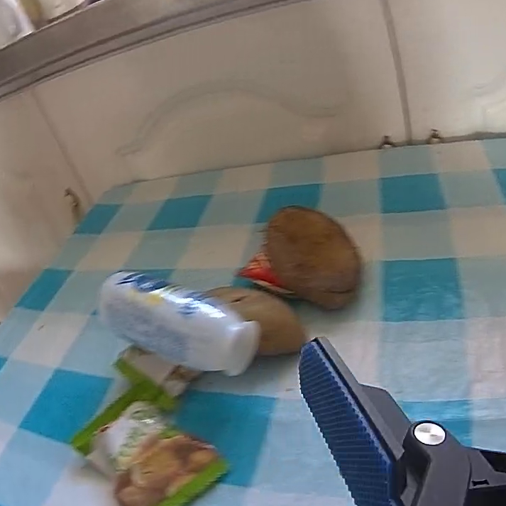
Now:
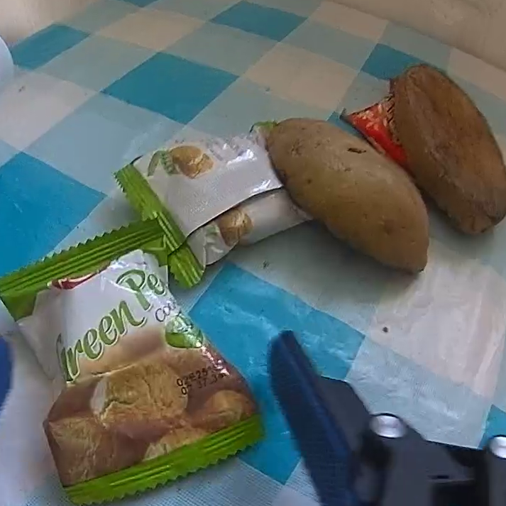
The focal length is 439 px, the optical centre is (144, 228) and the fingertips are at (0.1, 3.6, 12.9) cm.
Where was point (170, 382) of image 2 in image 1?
[168, 455]
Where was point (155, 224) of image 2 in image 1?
[142, 385]
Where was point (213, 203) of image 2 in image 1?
[167, 363]
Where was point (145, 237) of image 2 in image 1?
[139, 393]
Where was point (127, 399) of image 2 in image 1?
[150, 470]
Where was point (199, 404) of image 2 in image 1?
[186, 461]
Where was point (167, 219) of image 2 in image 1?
[148, 380]
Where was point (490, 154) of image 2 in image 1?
[341, 246]
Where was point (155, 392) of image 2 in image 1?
[162, 462]
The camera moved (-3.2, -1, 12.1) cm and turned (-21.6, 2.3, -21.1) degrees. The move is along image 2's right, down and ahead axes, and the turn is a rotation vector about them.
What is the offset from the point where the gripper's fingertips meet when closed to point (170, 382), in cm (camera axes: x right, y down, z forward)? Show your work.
In image 1: (168, 455)
Lens distortion: too large to triangulate
Depth ~ 11.2 cm
Right of the camera ~ 0.7 cm
Down from the camera ~ 4.1 cm
Offset = (right, down, depth) - fingertips = (0.7, 4.1, 11.2) - (0.1, 3.6, 12.9) = (0.6, 0.5, -1.7) cm
Would closing now pinch that exact spot? yes
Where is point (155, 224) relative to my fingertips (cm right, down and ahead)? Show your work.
In image 1: (142, 385)
Lens distortion: too large to triangulate
Depth ~ 15.0 cm
Right of the camera = (x - centre x) * depth / focal length = (155 - 144) * 15.0 / 439 = 0.4 cm
Down from the camera = (y - centre y) * depth / focal length = (224 - 228) * 15.0 / 439 = -0.1 cm
Offset = (right, down, depth) - fingertips = (0.4, -0.1, 15.0) - (0.1, 3.6, 12.9) = (0.3, -3.7, 2.1) cm
Would closing now pinch that exact spot? no
